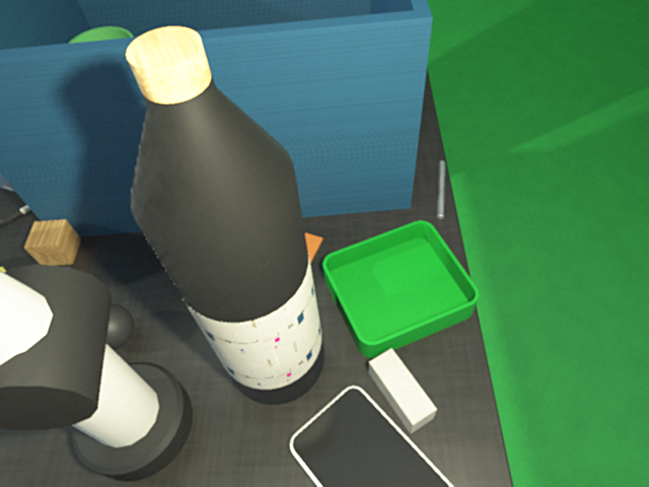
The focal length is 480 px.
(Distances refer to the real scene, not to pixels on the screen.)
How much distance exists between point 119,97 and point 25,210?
10.21 inches

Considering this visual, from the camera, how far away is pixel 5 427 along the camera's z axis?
0.280 m

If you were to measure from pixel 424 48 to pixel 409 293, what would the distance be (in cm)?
22.2

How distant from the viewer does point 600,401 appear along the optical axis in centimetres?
114.7

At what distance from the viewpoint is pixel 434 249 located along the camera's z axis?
49.6 centimetres

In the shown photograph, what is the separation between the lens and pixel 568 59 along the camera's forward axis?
76.02 inches

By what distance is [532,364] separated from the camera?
121.0 centimetres

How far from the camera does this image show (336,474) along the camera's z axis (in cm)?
37.6

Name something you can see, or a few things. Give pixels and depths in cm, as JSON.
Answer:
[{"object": "bottle", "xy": [225, 220], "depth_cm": 22.8}, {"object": "block", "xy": [402, 391], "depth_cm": 39.2}, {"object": "tray", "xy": [399, 288], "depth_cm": 47.6}]

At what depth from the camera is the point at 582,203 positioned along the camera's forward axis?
4.917ft

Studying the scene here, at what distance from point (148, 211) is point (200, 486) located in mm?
258

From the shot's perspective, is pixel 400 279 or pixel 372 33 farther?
pixel 400 279

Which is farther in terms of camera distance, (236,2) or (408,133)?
(236,2)

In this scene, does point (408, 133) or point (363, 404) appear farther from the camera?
point (408, 133)

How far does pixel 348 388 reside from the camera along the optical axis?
0.416 metres

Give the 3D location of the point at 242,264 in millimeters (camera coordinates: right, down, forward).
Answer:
(-42, 11, 248)

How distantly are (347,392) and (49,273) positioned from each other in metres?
0.248

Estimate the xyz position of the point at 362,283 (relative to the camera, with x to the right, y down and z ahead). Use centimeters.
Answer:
(3.8, 4.0, 48.2)
